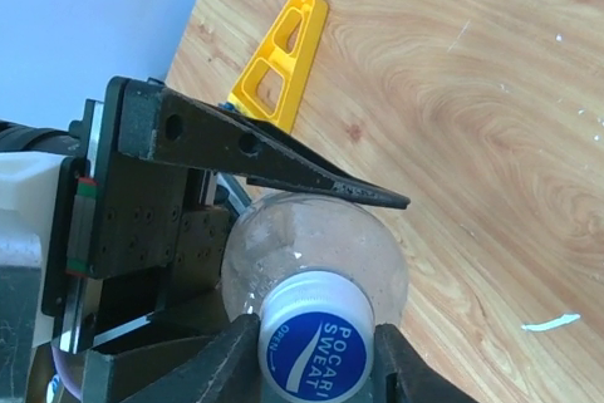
the bottle near (291, 240) distance along gripper axis: 4 centimetres
sideways offset of the bottle near (291, 240) from fingertips: Left 1 centimetre
fingertip-to-white cap near (317, 317) distance: 2 centimetres
